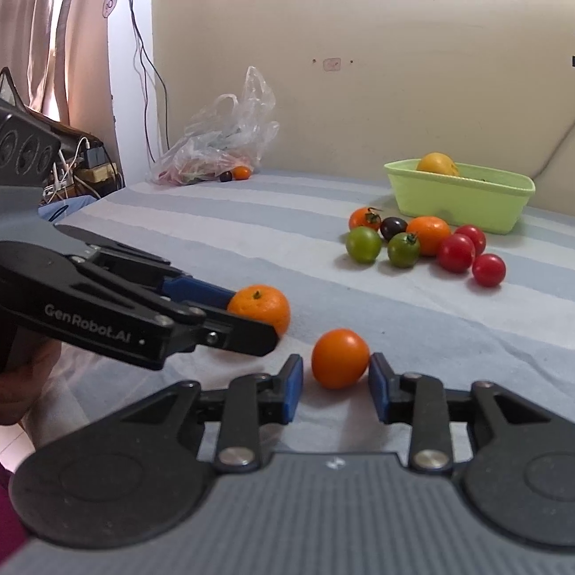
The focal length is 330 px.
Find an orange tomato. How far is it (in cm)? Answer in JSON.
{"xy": [341, 354], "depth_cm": 14.1}
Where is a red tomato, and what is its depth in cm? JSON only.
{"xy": [489, 268], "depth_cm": 21.9}
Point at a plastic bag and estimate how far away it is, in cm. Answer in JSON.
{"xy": [216, 142], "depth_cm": 57.4}
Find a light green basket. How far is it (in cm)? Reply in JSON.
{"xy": [489, 198], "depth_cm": 29.6}
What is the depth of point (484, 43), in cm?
37.1
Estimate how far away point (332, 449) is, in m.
0.13
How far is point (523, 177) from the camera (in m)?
0.38
